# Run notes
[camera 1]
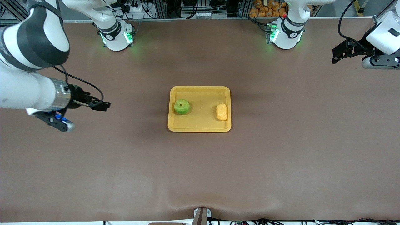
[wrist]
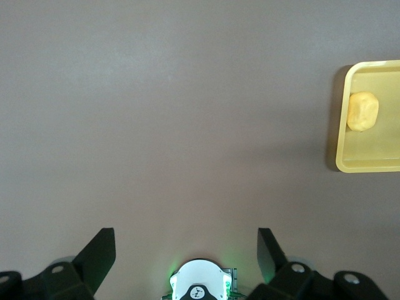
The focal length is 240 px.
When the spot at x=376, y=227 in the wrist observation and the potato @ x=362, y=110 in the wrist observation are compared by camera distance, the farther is the spot at x=376, y=227 in the wrist observation.
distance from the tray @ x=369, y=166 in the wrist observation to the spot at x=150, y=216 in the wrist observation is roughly 22.9 in
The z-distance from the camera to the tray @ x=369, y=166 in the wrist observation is 23.5 in.
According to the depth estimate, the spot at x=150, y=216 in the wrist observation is 26.4 in from the camera.
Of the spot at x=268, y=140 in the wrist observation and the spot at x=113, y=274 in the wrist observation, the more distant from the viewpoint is the spot at x=113, y=274 in the wrist observation.
